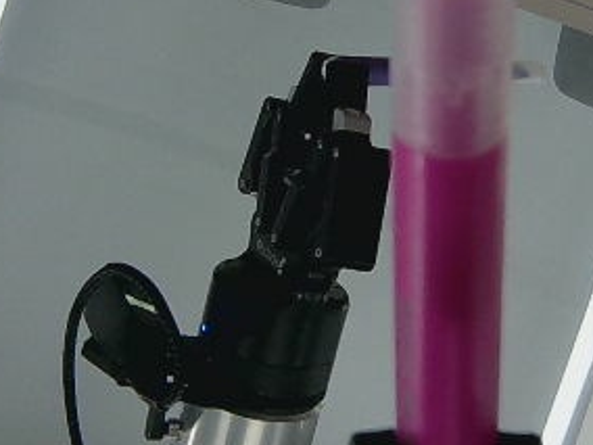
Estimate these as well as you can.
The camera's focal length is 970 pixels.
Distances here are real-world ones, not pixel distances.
As the crow flies, point 410,260 to point 349,141 is 0.372 meters.
The real-world distance between point 429,151 and point 55,101 is approximately 2.478 meters.
The depth offset of point 42,36 relative to point 401,301 is 2.330 meters.
Point 401,301 lies at a distance from point 42,36 of about 2.466 meters.
In camera coordinates, point 55,101 has a depth of 2.505 meters.
Point 410,260 is at a depth of 0.134 meters.
The distance between the lens and point 429,151 is 0.126 meters.
